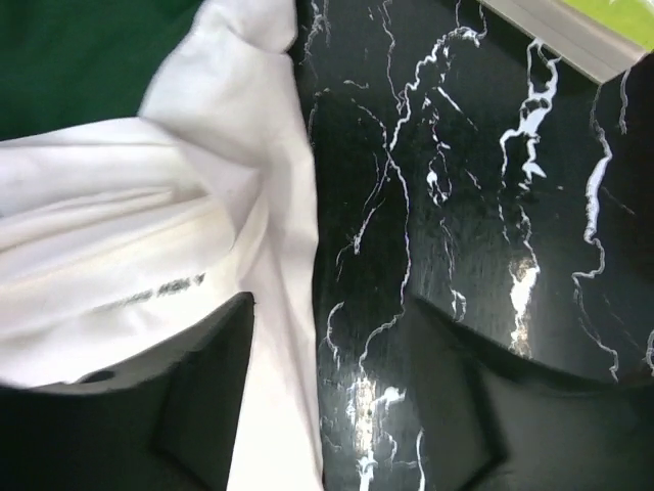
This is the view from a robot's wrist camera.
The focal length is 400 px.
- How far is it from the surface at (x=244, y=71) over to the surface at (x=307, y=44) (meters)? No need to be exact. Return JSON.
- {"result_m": 0.05}
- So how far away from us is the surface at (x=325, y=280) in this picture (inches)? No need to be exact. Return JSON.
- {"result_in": 9}
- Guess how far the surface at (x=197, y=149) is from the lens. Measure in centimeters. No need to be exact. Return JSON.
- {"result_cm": 19}
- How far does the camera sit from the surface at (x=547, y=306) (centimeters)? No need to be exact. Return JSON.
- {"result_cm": 23}
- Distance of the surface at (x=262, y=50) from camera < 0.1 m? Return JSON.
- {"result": false}
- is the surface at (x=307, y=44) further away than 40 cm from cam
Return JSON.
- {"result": false}
